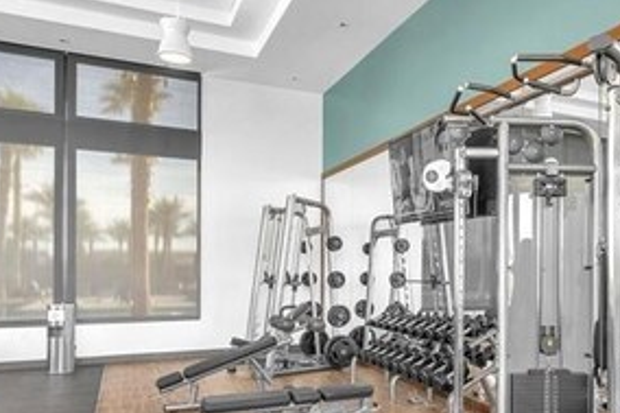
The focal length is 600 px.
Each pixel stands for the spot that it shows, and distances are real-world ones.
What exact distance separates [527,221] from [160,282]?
6447 millimetres

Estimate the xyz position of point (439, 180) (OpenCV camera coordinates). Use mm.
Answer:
(931, -182, 4213)

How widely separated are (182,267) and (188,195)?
40.6 inches

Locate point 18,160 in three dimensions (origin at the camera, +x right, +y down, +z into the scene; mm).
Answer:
(-3428, -449, 8706)

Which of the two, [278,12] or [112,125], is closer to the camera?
[278,12]

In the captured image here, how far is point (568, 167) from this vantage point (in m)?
3.38

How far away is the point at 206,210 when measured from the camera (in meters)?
9.33

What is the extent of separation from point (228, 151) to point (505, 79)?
5469 mm

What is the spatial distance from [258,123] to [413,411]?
19.1 ft

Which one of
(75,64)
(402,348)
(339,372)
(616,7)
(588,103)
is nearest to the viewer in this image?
(616,7)

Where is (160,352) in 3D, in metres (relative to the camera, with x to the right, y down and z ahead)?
(-1.99, 2.09, 8.86)

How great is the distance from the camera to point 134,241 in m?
9.01

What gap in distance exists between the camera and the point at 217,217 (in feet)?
30.7

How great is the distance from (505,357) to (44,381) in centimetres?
587

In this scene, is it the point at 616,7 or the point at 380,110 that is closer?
the point at 616,7

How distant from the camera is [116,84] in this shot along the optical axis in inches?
364

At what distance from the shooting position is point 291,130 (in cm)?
985

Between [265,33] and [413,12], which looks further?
[265,33]

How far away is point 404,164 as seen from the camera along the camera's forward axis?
657 cm

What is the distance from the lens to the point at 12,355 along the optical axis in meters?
8.40

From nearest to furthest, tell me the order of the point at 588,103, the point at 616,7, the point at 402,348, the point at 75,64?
1. the point at 616,7
2. the point at 588,103
3. the point at 402,348
4. the point at 75,64

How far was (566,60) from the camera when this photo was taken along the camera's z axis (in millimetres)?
2642

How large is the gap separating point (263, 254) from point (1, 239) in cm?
307
